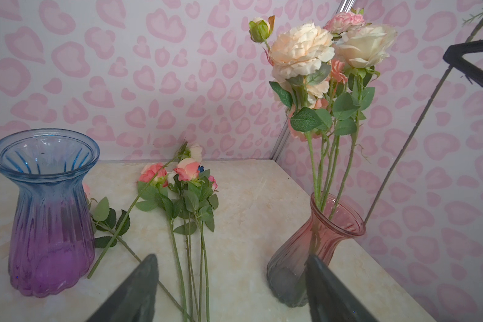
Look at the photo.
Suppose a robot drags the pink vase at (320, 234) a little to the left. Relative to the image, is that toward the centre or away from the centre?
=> Toward the centre.
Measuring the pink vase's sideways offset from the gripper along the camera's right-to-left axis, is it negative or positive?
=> Negative.
